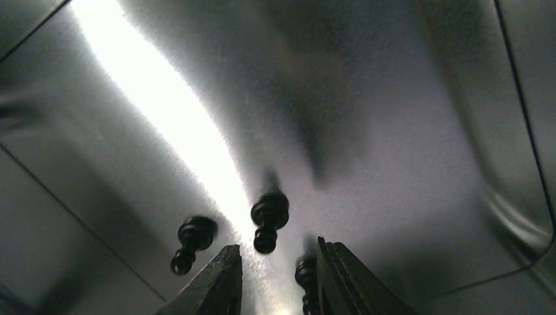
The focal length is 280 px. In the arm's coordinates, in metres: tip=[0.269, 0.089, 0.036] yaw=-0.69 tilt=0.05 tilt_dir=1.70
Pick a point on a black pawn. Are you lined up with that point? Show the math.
Black pawn: at (197, 230)
Where the gripper would land: (287, 223)
Offset right in the picture ≈ -0.040 m
Offset up in the picture ≈ -0.007 m
Picture right, in the arm's axes = (cos(yaw), sin(yaw)) = (cos(-0.69), sin(-0.69)) = (0.771, -0.637)
Picture up, in the arm's axes = (-sin(yaw), cos(yaw)) = (0.637, 0.771)
Move = offset right × picture right + offset up × picture up = -0.040 × (0.771, -0.637) + (-0.007) × (0.637, 0.771) = (-0.035, 0.020) m
New position = tip + move = (0.269, 0.089) + (-0.035, 0.020) = (0.234, 0.109) m
Length of the move = √((-0.035)² + 0.020²) = 0.040 m
Lined up (within 0.02 m)? 0.040 ≥ 0.02, so no
